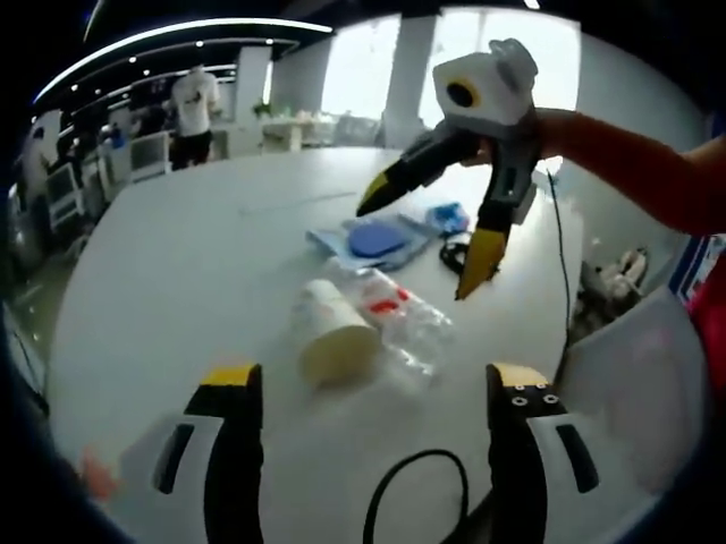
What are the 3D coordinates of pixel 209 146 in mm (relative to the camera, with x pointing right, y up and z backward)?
(-1733, 1261, -1883)

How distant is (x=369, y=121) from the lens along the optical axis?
2.497 m

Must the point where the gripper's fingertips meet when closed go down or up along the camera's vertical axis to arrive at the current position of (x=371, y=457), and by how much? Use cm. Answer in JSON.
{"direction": "down", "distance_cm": 10.4}

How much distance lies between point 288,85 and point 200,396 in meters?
6.195

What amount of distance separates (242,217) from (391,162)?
2.524ft

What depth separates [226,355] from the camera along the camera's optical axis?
19.8cm

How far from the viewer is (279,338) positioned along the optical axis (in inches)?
9.09

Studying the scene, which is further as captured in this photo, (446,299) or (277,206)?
(277,206)

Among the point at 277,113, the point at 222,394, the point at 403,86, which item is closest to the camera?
the point at 222,394

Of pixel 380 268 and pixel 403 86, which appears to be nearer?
pixel 380 268

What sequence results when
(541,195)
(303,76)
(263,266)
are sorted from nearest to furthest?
1. (263,266)
2. (541,195)
3. (303,76)

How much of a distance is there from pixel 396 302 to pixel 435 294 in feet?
0.395

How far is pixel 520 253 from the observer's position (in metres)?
0.488

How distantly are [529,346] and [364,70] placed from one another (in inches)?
161.77

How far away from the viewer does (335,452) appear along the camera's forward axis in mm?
148

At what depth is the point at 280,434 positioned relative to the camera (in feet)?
0.495

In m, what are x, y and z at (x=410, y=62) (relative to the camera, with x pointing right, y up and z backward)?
(0.482, 2.638, -2.276)

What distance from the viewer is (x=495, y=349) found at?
0.845 feet

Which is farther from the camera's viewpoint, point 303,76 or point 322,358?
point 303,76

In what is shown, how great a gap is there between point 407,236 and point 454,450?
1.146ft

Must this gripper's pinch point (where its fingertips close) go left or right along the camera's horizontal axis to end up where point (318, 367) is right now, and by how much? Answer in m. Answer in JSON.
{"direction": "left", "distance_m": 0.044}

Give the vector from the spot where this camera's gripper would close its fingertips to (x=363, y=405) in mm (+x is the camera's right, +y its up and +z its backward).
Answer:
(-6, -73, -64)

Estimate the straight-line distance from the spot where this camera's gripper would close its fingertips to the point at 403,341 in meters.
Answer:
0.110

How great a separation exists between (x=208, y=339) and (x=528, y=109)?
0.362 metres

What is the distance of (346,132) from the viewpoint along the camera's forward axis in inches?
96.80

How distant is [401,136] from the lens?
1.459 metres

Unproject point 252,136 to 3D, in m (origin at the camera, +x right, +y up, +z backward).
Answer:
(-1.527, 1.637, -2.455)
